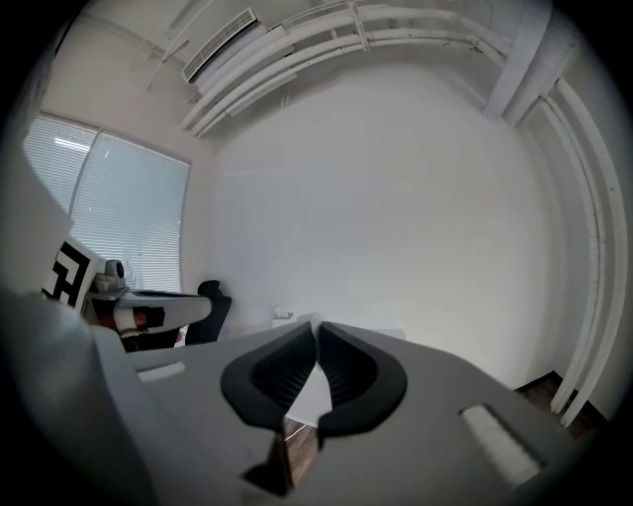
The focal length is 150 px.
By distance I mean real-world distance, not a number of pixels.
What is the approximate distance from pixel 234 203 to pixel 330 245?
0.97 metres

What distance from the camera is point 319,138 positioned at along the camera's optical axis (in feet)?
2.96

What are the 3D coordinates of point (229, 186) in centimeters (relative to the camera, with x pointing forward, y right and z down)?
(125.3, -85.9, -61.6)

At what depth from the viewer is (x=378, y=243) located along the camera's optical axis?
736 millimetres

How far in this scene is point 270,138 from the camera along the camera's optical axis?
109.0 cm

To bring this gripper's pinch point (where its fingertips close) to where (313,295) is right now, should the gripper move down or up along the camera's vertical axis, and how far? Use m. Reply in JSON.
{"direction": "down", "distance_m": 0.214}

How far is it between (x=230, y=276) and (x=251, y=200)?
0.66 metres

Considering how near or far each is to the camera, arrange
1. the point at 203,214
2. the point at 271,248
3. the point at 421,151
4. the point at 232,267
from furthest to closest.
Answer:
the point at 203,214
the point at 232,267
the point at 271,248
the point at 421,151

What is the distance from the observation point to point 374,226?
0.75 metres

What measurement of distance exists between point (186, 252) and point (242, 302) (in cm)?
79.8

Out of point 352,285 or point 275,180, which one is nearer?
point 352,285

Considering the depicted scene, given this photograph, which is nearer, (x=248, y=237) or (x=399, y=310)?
(x=399, y=310)

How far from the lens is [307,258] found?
88.8 centimetres

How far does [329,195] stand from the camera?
0.85m

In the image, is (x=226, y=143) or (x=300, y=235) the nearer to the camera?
(x=300, y=235)

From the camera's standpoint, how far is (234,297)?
3.710 feet

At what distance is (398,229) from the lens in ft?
2.30

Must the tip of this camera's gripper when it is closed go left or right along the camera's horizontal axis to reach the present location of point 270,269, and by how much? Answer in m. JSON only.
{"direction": "left", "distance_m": 0.325}

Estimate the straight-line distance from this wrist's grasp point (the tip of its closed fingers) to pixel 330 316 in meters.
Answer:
0.78

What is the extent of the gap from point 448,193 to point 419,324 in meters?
0.69

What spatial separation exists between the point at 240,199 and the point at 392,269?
125.9 centimetres

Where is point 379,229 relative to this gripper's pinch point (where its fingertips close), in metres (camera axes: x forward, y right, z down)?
(0.631, 0.320, -0.158)

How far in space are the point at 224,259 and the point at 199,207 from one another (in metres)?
0.69

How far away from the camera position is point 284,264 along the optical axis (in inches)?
37.34

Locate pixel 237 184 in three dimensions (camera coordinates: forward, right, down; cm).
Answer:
(120.1, -74.0, -60.1)

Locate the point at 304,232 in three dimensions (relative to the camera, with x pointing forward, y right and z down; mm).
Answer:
(905, -90, -106)

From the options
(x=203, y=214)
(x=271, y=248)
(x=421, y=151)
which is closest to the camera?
(x=421, y=151)
